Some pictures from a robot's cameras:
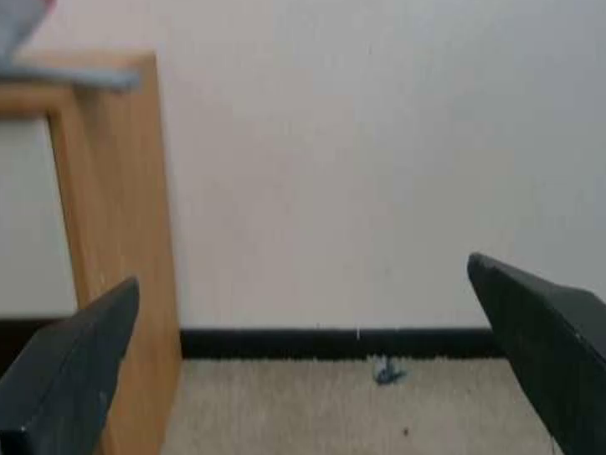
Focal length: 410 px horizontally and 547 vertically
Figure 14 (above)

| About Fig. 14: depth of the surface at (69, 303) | 39.8 cm |
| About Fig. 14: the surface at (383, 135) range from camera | 72.5 cm |
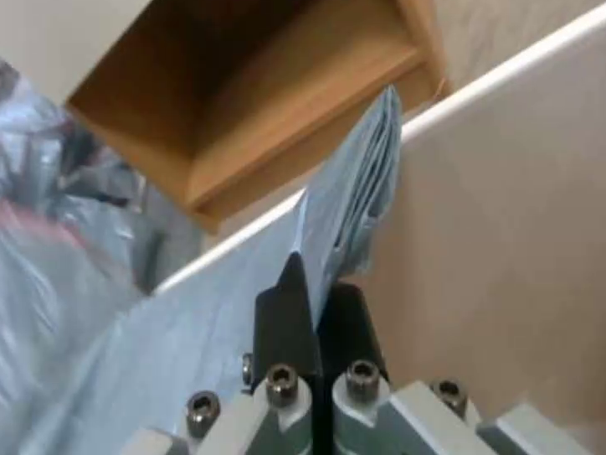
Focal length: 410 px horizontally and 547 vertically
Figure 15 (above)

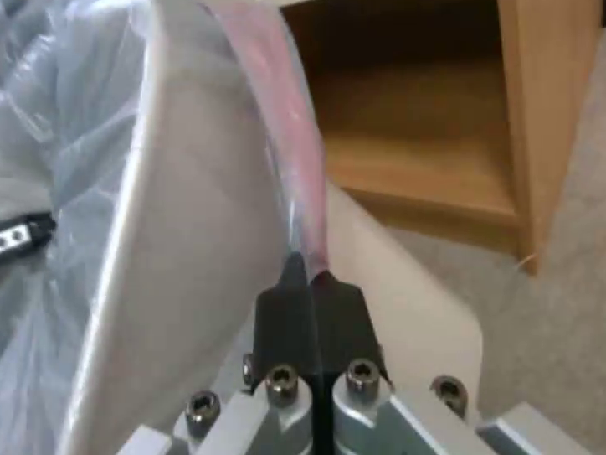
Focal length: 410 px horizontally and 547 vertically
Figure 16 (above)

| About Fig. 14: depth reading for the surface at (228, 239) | 75.5 cm |
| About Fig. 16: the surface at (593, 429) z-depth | 38.6 cm |
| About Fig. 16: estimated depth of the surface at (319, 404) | 9.8 cm |
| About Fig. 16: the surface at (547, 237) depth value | 49.4 cm |
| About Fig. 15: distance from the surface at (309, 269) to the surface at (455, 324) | 14.2 cm |
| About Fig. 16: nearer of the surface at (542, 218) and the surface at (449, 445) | the surface at (449, 445) |
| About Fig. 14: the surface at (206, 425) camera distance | 71.3 cm |
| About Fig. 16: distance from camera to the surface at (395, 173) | 54.2 cm |
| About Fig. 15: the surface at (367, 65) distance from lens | 52.7 cm |
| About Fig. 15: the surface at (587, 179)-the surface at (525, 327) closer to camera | the surface at (587, 179) |
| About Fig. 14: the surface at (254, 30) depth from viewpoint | 65.1 cm |
